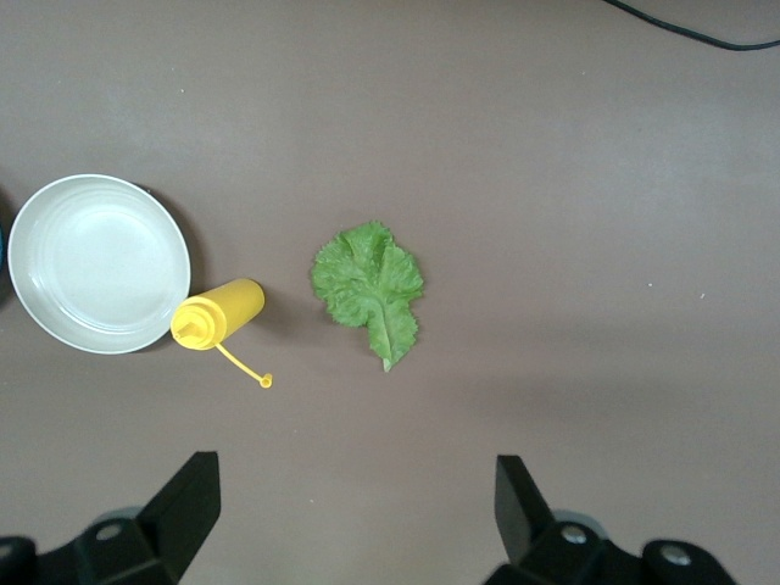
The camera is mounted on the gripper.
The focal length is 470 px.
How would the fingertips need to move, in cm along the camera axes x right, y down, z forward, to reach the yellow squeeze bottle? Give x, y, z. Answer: (-14.2, -4.3, 24.2)
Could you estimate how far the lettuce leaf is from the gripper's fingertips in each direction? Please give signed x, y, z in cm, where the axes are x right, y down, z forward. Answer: (-1.8, -7.6, 36.4)
